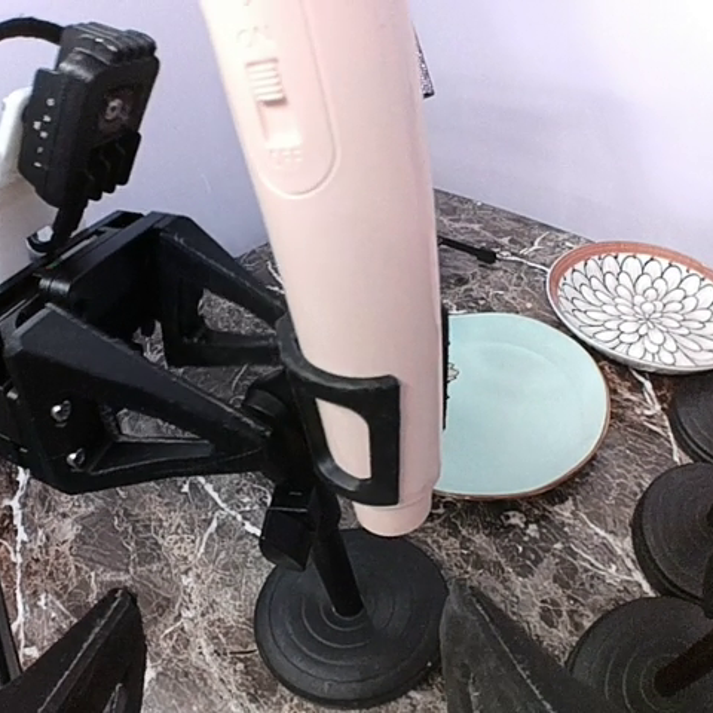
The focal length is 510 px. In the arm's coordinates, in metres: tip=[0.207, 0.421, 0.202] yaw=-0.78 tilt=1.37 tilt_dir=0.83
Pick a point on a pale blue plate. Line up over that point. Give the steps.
Pale blue plate: pixel (529, 397)
Spot straight below the gripper: below the image
Offset right in the image: about 0.151 m
Offset up in the image: about 0.227 m
Image right, in the arm's axes = (cos(yaw), sin(yaw)) = (cos(-0.78), sin(-0.78)) = (0.711, -0.703)
Image up, in the arm's axes = (-sin(yaw), cos(yaw)) = (0.703, 0.711)
Move = offset right * image right + offset up * image up = 0.151 * (0.711, -0.703) + 0.227 * (0.703, 0.711) = (0.267, 0.055) m
Target = tip + move = (0.207, 0.421) + (0.267, 0.055) = (0.474, 0.476) m
Distance to move = sqrt(0.267^2 + 0.055^2) = 0.273 m
Lined up already (within 0.02 m)? 0.273 >= 0.02, so no
